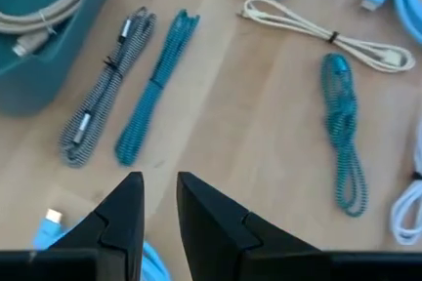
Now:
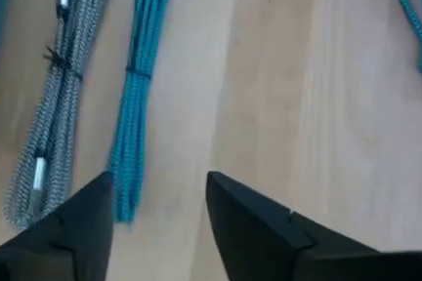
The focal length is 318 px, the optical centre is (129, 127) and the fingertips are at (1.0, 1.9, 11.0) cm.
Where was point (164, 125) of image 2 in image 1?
[164, 117]
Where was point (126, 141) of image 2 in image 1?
[139, 118]
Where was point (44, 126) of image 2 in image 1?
[94, 98]
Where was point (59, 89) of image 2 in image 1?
[108, 80]
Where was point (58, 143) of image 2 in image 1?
[99, 109]
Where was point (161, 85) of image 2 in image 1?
[168, 95]
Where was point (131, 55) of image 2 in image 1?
[154, 72]
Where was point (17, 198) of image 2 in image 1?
[67, 133]
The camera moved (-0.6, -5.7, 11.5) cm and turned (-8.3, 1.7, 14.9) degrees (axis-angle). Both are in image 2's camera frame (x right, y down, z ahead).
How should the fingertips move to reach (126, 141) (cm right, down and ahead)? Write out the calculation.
Same point in image 1: (139, 118)
Lens distortion: small
With the camera's turn undone = (139, 118) rotated by (8.3, -1.7, -14.9) degrees = (121, 71)
Parallax in y = 71 - 141 = -70 px
Pixels from centre = 71 - 127 = -56 px
Depth = (focal length · move down - pixels from centre · move ahead) / parallax = (318 · (-5.7) - (-56) · 11.5) / (-70) = (-1812.6 - (-644)) / (-70) = -1168.6 / (-70) = 16.7 cm
Right of the camera = (x - centre x) · depth / focal length = (126 - 129) · 16.7 / 318 = -0.2 cm
Down from the camera = (y - centre y) · depth / focal length = (141 - 127) · 16.7 / 318 = 0.7 cm
From the fingertips = (right, down, depth) - fingertips = (-0.2, 0.7, 16.7) - (1.0, 1.9, 11.0) = (-1.2, -1.2, 5.7) cm
If I closed now, would that point be between the fingertips? no
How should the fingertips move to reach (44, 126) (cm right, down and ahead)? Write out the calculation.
Same point in image 1: (94, 98)
Lens distortion: small
With the camera's turn undone = (94, 98) rotated by (8.3, -1.7, -14.9) degrees = (71, 63)
Parallax in y = 63 - 126 = -63 px
Pixels from centre = 63 - 127 = -64 px
Depth = (focal length · move down - pixels from centre · move ahead) / parallax = (318 · (-5.7) - (-64) · 11.5) / (-63) = (-1812.6 - (-736)) / (-63) = -1076.6 / (-63) = 17.1 cm
Right of the camera = (x - centre x) · depth / focal length = (44 - 129) · 17.1 / 318 = -4.6 cm
Down from the camera = (y - centre y) · depth / focal length = (126 - 127) · 17.1 / 318 = -0.1 cm
From the fingertips = (right, down, depth) - fingertips = (-4.6, -0.1, 17.1) - (1.0, 1.9, 11.0) = (-5.6, -2.0, 6.1) cm
If I closed now, would that point be between the fingertips? no
